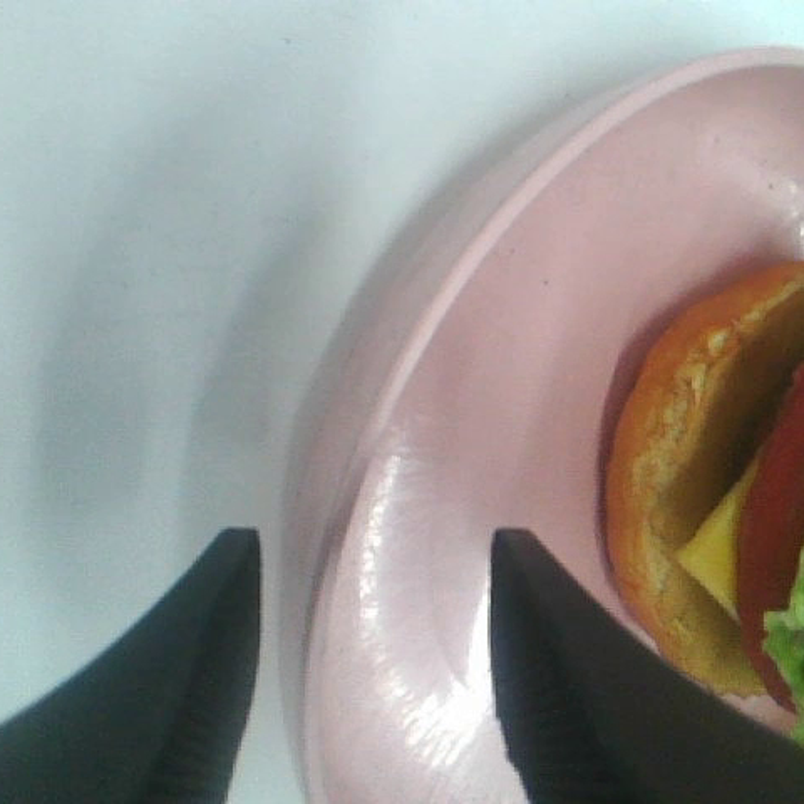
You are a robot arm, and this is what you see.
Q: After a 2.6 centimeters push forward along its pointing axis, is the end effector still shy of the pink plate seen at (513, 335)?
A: yep
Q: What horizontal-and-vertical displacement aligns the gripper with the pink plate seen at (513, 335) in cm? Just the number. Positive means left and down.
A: -2.8, -1.9
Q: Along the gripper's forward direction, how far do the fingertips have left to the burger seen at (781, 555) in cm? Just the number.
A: 2.5
